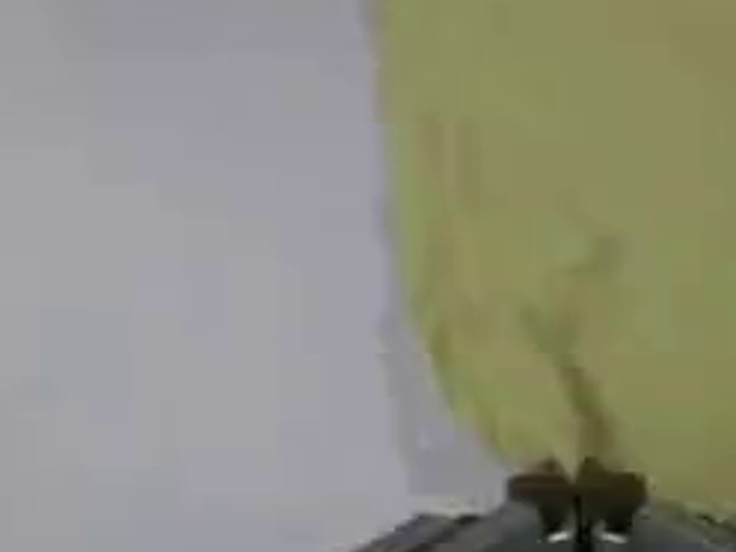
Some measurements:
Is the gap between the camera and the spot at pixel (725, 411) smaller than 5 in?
no
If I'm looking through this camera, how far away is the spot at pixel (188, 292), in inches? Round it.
13 in
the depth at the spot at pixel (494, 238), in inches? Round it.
13 in
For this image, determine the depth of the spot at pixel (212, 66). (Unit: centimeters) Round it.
49 cm
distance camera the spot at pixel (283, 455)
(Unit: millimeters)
272 mm
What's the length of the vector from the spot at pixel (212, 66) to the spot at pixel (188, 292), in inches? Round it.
7 in
